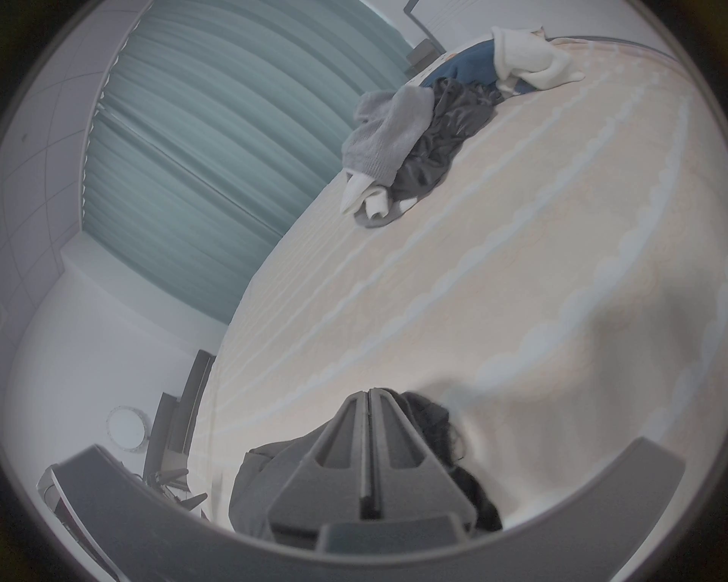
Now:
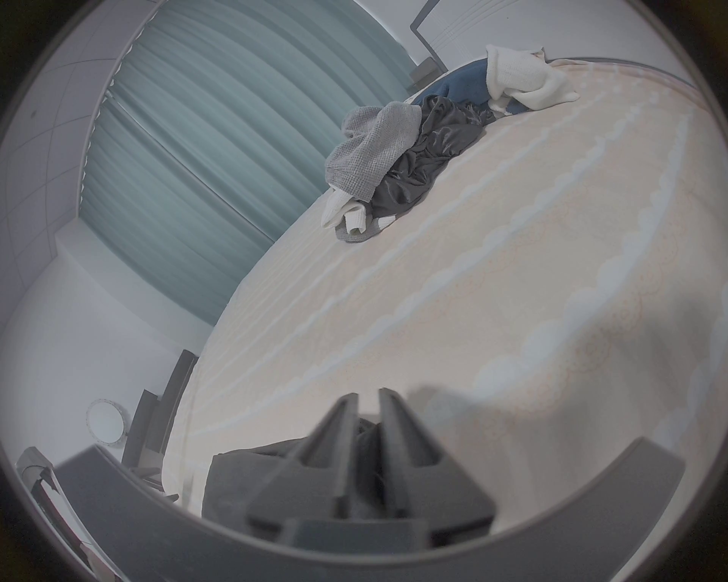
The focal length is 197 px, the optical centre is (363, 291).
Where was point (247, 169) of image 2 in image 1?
[249, 166]
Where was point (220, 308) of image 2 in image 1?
[233, 305]
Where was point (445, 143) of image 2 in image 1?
[459, 124]
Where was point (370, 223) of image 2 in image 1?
[391, 207]
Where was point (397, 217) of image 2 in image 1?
[419, 199]
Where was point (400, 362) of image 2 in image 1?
[445, 337]
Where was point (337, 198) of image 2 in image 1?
[358, 183]
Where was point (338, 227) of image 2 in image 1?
[357, 213]
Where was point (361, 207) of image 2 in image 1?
[382, 191]
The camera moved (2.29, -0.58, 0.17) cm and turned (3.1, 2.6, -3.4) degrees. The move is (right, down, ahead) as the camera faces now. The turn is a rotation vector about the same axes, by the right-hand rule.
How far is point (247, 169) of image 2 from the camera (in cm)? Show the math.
In image 1: (249, 166)
Lens distortion: too large to triangulate
Depth by eye ≈ 118.1 cm
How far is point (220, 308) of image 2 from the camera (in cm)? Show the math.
In image 1: (233, 305)
Lens distortion: too large to triangulate
Depth by eye ≈ 200.8 cm
